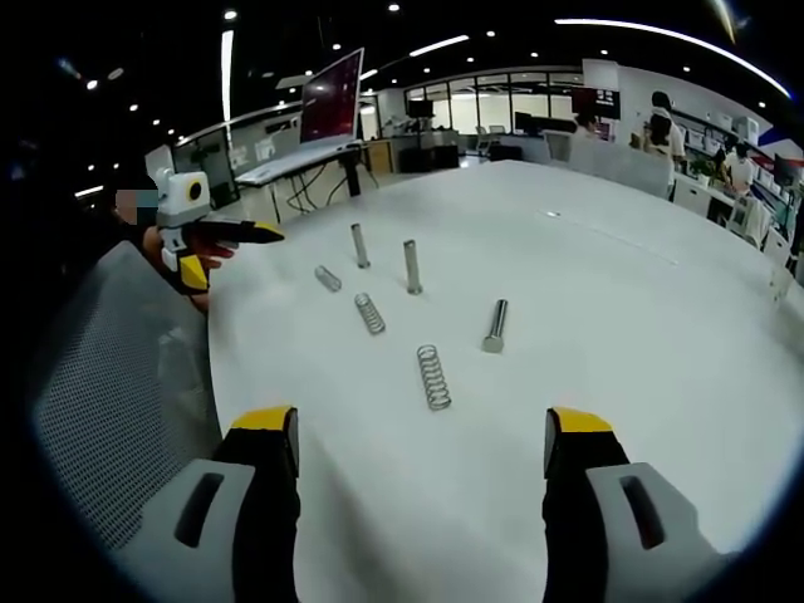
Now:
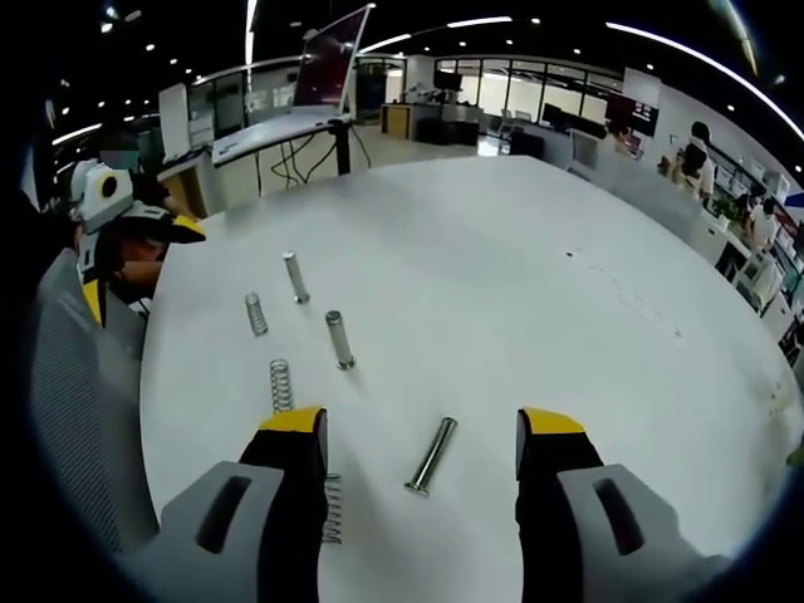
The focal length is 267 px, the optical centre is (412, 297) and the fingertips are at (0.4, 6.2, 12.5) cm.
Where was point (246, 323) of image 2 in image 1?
[320, 287]
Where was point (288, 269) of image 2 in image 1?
[353, 236]
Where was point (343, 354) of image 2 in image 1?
[413, 281]
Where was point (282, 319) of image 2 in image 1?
[350, 280]
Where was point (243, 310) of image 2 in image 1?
[314, 280]
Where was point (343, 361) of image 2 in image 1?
[413, 287]
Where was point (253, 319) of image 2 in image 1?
[327, 282]
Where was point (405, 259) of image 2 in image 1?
[434, 235]
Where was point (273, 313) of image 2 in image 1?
[342, 277]
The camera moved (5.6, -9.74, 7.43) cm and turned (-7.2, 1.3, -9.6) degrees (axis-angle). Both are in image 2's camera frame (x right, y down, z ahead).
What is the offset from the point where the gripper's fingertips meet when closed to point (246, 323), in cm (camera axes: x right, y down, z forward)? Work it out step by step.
Match in image 1: (320, 287)
Lens distortion: too large to triangulate
Estimated depth ~ 23.9 cm
Right of the camera ~ -17.3 cm
Down from the camera ~ 2.8 cm
Offset = (right, down, depth) - fingertips = (-17.3, 2.8, 23.9) - (0.4, 6.2, 12.5) = (-17.7, -3.4, 11.4) cm
Between the fingers? no
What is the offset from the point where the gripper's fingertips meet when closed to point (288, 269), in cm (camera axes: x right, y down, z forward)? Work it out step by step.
Match in image 1: (353, 236)
Lens distortion: small
Corrected for the turn = (353, 236) rotated by (7.2, -1.3, 9.6) degrees = (359, 189)
Disparity in y = 189 - 269 = -80 px
Pixels from centre = 189 - 297 = -108 px
Depth = (focal length * move down - pixels from centre * move ahead) / disparity = (267 * (-9.74) - (-108) * 7.43) / (-80) = (-2600.58 - (-802.44)) / (-80) = -1798.14 / (-80) = 22.5 cm
Right of the camera ~ -11.4 cm
Down from the camera ~ -2.5 cm
Offset = (right, down, depth) - fingertips = (-11.4, -2.5, 22.5) - (0.4, 6.2, 12.5) = (-11.8, -8.7, 10.0) cm
Between the fingers? no
